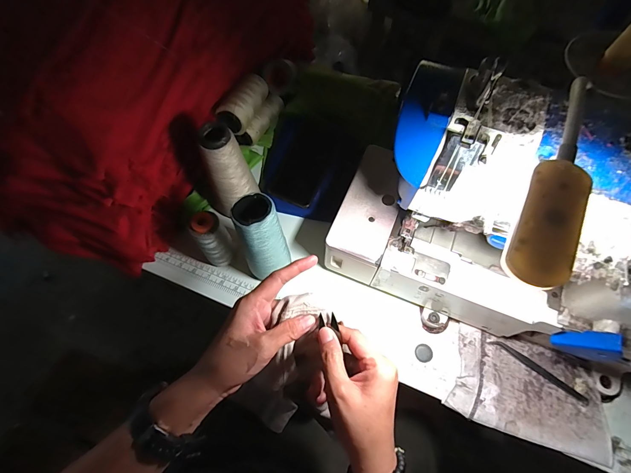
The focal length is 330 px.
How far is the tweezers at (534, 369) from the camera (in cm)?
45.8
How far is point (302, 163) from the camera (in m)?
0.55
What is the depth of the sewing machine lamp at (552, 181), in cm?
20.0
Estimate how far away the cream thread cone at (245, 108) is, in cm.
56.9
